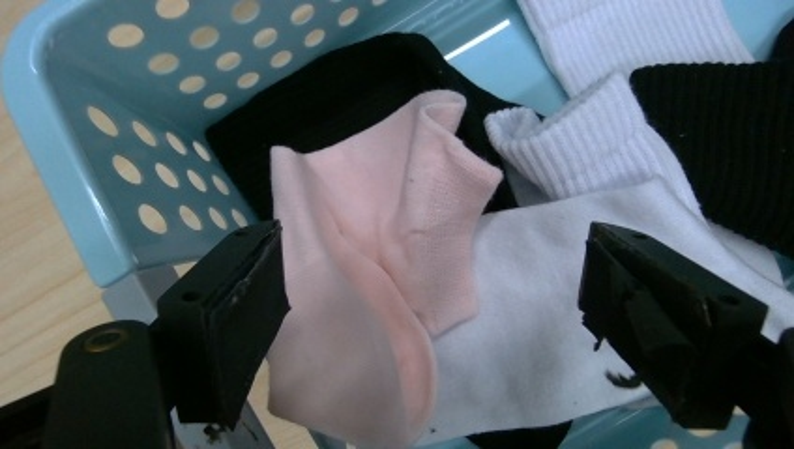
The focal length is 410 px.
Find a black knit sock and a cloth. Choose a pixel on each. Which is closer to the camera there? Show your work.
Black knit sock: pixel (718, 107), depth ≈ 13.2 cm
Cloth: pixel (600, 36), depth ≈ 16.3 cm
Compare the depths: 13.2 < 16.3
Closer to the camera: black knit sock
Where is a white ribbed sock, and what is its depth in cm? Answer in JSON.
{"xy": [594, 150], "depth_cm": 13.0}
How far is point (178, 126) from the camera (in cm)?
14.7
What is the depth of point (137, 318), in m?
0.093
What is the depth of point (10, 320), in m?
0.183
